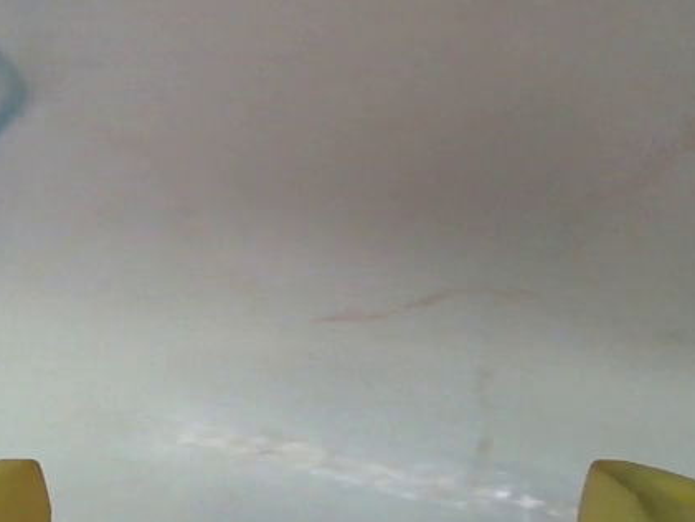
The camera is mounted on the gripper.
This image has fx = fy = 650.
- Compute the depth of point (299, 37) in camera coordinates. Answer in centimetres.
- approximately 14 centimetres
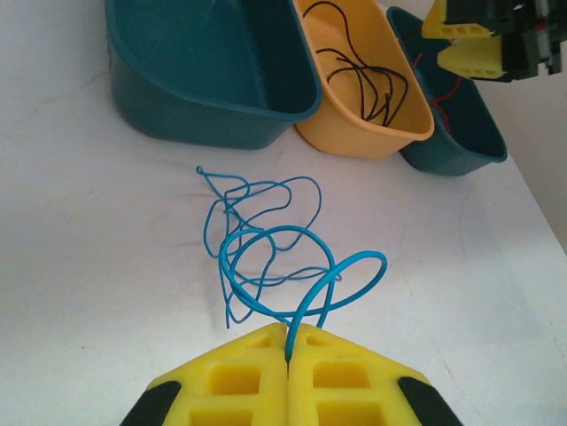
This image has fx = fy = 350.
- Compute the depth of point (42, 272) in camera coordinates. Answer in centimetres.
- approximately 19 centimetres
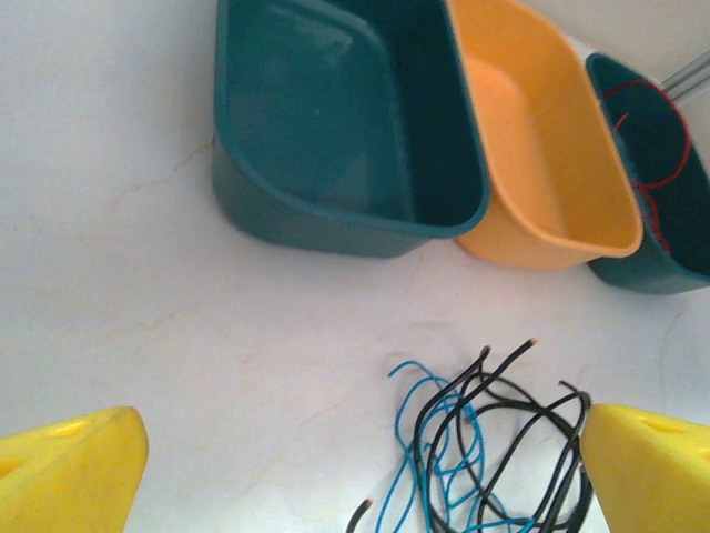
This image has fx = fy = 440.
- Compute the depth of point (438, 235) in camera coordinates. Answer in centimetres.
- approximately 23 centimetres
